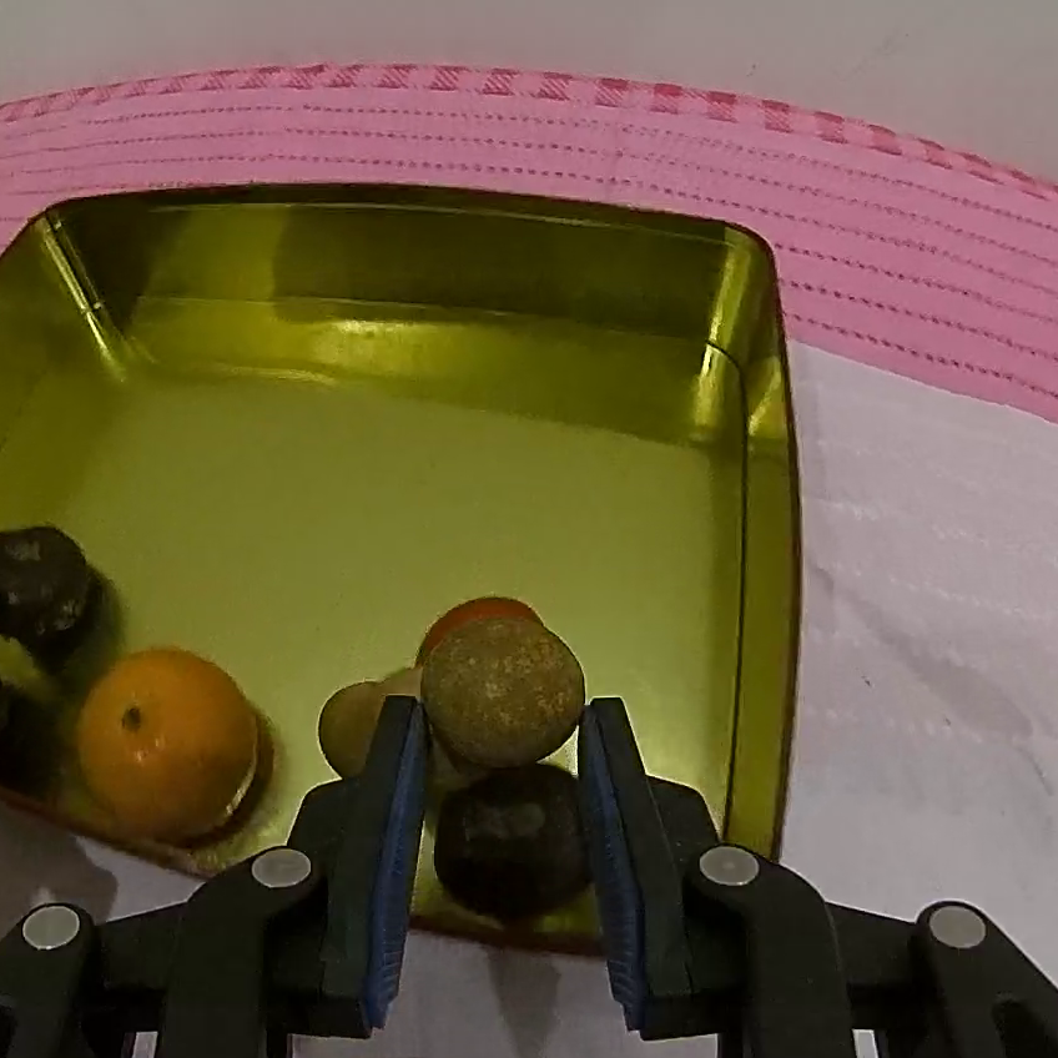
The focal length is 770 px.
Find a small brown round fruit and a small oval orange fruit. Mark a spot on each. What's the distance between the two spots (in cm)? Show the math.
Small brown round fruit: pixel (502, 683), depth ≈ 11.0 cm
Small oval orange fruit: pixel (169, 727), depth ≈ 14.0 cm
Offset across the image ≈ 6.8 cm
Depth offset = 14.0 - 11.0 = 3.0 cm
Straight-line distance = √(offset across the image² + depth offset²) = √(6.8² + 3.0²) = 7.4 cm
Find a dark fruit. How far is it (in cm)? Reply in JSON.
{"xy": [508, 835], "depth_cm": 13.2}
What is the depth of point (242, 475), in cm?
21.0
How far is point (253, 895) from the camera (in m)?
0.073
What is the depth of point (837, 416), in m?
0.213
